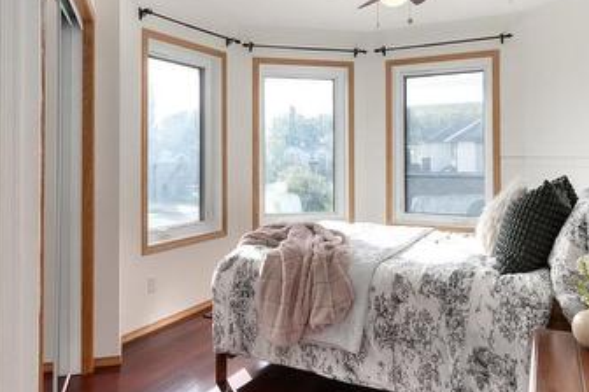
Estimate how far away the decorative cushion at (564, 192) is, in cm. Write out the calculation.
Opposite edges: (557, 177), (573, 208)
True size ~ 17.2 cm
Apparent size = sqrt((573 - 557)**2 + (208 - 177)**2) = 35 px
Focal length ~ 460 px
Distance from the camera = focal length * true size / apparent size = 460 * 17.2 / 35 = 226.1 cm
